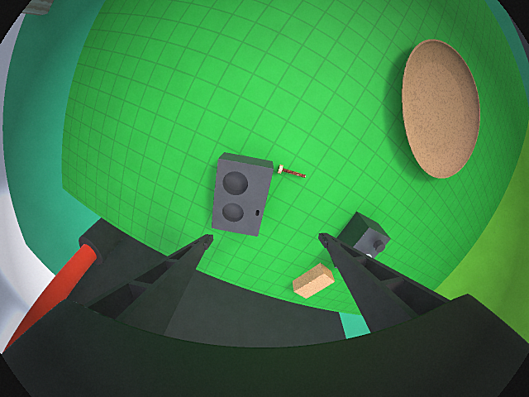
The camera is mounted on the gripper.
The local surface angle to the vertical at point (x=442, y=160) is 65°.
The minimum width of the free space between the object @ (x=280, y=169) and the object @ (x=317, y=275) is 17.5 cm.
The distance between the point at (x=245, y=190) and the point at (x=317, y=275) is 20.7 cm.
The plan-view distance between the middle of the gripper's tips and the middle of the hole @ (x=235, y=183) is 3.6 cm.
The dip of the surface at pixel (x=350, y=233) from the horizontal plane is 90°.
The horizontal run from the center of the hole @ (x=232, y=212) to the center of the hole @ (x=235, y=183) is 4.1 cm.
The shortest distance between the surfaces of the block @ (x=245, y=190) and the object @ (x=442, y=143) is 19.2 cm.
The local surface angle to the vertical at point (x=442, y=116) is 90°.
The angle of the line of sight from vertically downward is 26°.
